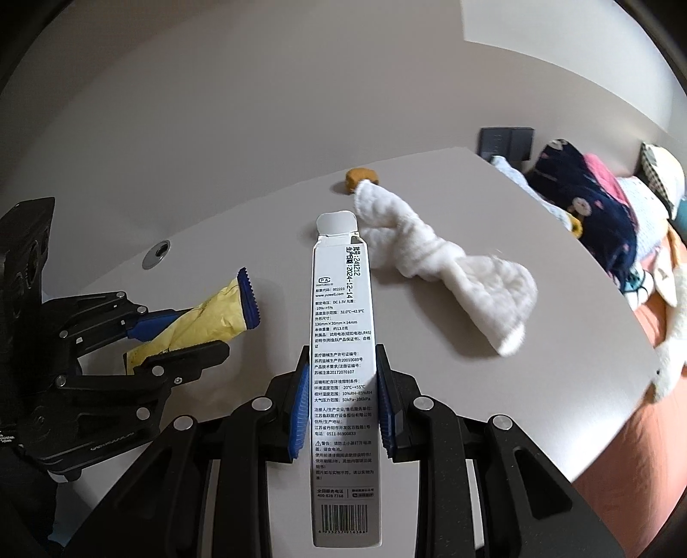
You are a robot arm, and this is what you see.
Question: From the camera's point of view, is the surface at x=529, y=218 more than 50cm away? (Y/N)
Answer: N

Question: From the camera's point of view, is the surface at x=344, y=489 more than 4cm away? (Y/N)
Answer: Y

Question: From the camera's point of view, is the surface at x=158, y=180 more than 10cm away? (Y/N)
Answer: Y

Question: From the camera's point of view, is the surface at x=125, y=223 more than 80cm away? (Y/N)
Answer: N

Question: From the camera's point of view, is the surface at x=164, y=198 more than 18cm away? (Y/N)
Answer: Y

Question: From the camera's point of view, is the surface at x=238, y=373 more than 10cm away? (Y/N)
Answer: Y

